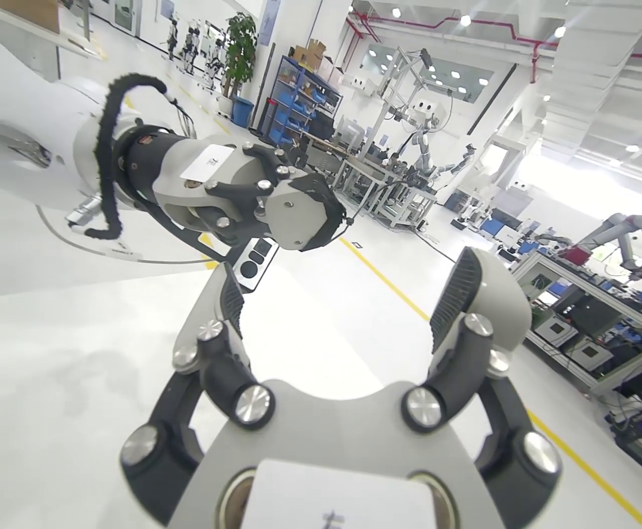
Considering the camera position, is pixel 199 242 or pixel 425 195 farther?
pixel 425 195

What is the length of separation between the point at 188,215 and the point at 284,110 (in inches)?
218.72

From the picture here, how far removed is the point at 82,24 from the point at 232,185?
20.817 feet

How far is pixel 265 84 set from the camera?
4.659 m

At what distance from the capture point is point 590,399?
7.347 ft

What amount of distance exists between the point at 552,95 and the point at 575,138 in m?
1.118

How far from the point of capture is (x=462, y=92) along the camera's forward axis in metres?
5.436

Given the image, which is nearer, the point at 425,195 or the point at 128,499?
the point at 128,499

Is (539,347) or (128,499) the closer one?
(128,499)

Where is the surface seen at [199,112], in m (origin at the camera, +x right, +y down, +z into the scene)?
(-2.646, -2.524, 4.177)

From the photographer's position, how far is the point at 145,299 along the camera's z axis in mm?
348

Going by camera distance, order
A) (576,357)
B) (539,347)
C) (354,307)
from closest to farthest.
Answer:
1. (354,307)
2. (576,357)
3. (539,347)

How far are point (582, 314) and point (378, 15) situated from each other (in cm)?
822.9

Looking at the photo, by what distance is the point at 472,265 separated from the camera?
0.277 feet

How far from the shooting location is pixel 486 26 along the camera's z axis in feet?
14.771

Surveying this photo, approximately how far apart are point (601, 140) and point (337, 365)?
23.392ft

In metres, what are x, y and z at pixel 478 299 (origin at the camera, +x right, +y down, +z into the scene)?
(0.046, 0.017, 0.074)

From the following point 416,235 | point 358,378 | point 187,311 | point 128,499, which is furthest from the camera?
point 416,235

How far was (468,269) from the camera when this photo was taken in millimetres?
86

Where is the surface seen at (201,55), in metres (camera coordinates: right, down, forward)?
(-3.300, -4.550, 5.309)

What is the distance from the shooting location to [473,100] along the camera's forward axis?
5339 millimetres

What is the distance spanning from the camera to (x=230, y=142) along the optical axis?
0.172 metres

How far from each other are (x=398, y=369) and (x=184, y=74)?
24.533ft
